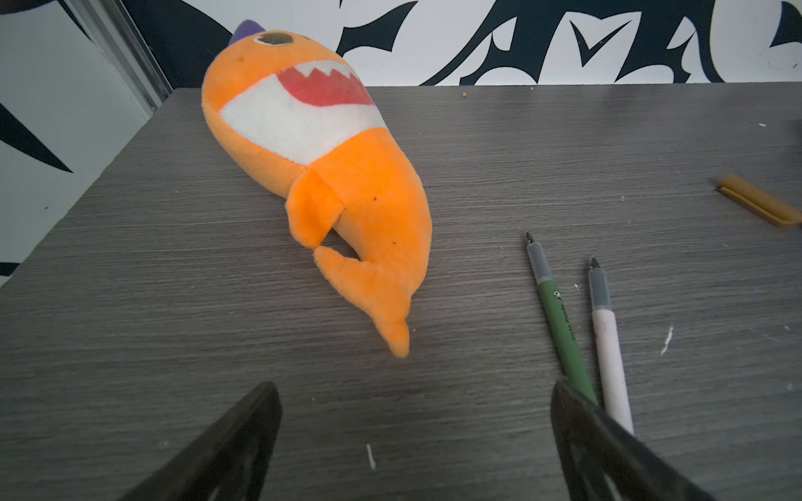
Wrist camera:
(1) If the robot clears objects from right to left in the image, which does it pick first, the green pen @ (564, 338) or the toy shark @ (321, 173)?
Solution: the green pen
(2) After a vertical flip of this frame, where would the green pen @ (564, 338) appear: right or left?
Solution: right
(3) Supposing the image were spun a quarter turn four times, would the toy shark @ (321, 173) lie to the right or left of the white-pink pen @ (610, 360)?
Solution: left
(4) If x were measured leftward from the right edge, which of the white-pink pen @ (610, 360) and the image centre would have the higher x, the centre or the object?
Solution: the centre
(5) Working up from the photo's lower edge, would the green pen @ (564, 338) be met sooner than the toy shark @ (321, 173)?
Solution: yes
